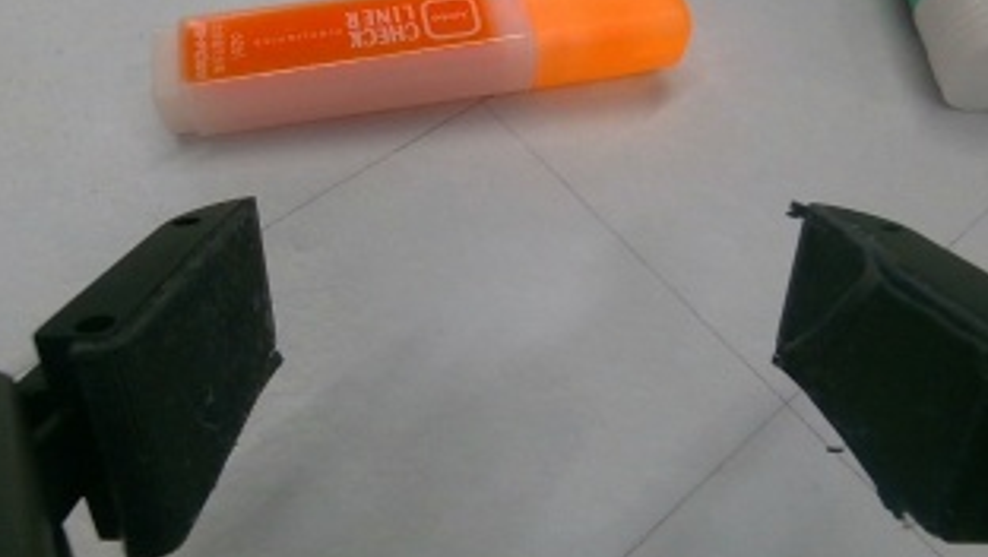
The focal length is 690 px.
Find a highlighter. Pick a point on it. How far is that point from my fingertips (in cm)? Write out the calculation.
Where the fingertips would meet: pixel (511, 277), depth ≈ 10.8 cm
Highlighter: pixel (543, 30), depth ≈ 14.6 cm
Ahead = object depth − fingertip depth = 14.6 − 10.8 = 3.8 cm
Right of the fingertips ≈ 0.8 cm
Down from the fingertips ≈ -5.4 cm
Distance = √(ahead² + right² + down²) = √(3.8² + 0.8² + (-5.4)²) = 6.7 cm
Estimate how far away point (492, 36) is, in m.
0.144
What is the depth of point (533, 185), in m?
0.150
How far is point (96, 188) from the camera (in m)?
0.143
